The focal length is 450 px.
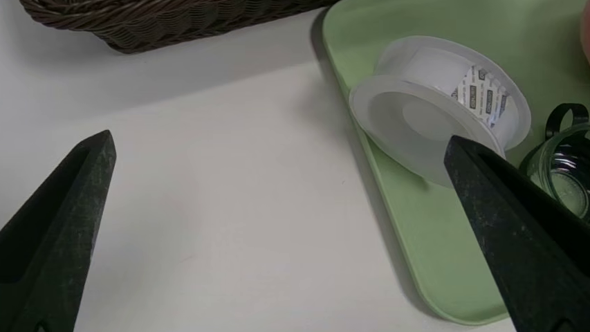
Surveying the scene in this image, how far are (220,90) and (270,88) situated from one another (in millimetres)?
40

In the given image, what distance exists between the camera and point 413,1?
398mm

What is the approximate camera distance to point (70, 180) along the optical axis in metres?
0.10

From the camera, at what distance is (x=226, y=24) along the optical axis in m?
0.36

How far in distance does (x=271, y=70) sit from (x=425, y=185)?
151 millimetres

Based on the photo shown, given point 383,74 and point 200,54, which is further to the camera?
point 200,54

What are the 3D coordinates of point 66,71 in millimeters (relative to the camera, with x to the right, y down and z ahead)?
(-192, -80, 355)

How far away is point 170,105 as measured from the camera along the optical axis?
1.153ft

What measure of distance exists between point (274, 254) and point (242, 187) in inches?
2.17

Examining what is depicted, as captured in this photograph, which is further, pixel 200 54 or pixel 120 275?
pixel 200 54

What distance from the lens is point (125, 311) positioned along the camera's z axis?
29.9 centimetres

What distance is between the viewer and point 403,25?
39.0cm

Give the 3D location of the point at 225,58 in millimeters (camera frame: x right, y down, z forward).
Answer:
(-59, -90, 370)

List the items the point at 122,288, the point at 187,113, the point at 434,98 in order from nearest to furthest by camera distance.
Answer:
the point at 434,98, the point at 122,288, the point at 187,113

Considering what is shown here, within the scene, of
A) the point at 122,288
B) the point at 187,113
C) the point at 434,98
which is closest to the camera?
the point at 434,98

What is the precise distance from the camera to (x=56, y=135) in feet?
1.10

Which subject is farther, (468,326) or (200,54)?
(200,54)

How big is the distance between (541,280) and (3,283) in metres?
0.10

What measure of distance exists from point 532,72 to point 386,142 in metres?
0.15

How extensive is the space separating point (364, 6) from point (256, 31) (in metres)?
0.10

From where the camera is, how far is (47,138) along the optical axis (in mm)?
334

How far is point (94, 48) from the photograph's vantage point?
0.36 metres

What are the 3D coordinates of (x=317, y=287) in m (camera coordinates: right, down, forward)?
(0.015, 0.084, 0.315)
